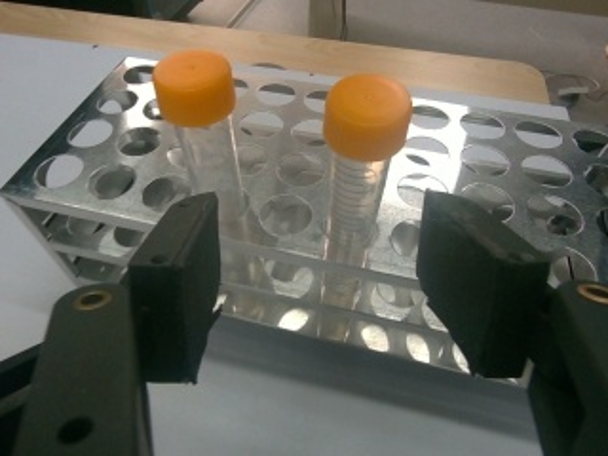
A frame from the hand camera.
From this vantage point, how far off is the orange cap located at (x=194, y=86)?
10.1 centimeters
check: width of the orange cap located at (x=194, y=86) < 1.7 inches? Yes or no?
Yes
